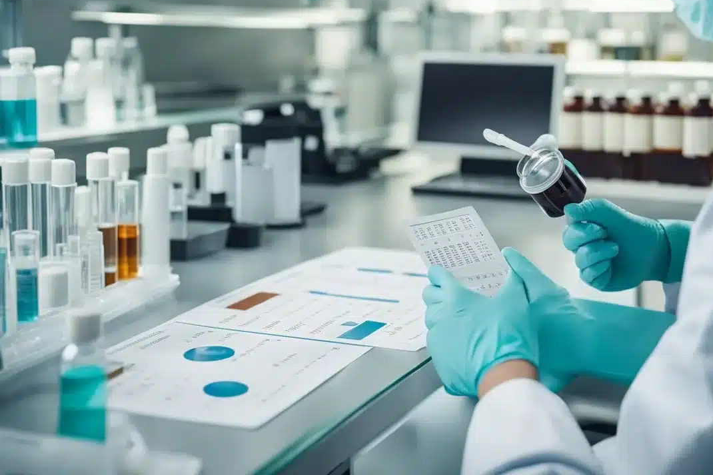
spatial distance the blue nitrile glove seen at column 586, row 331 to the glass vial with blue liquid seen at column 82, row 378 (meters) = 0.52
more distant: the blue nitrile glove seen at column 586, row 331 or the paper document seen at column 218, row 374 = blue nitrile glove
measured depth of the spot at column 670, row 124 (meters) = 2.11
